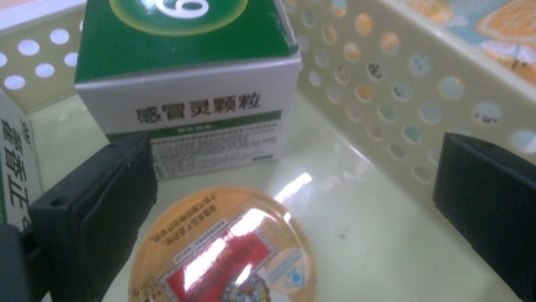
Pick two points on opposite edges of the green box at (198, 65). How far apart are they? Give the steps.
Real size ~ 7.6 cm
Edge pixels: (77, 65), (300, 65)
Size in pixels = 300 - 77 = 223 px
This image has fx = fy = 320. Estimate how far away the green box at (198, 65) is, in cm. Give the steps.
Depth = focal length * real size / size in pixels = 320 * 7.6 / 223 = 10.9 cm
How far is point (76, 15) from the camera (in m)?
0.164
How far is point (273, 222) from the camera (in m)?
0.130
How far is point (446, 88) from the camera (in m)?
0.123
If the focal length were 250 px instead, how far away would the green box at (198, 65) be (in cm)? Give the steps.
Depth = focal length * real size / size in pixels = 250 * 7.6 / 223 = 8.5 cm
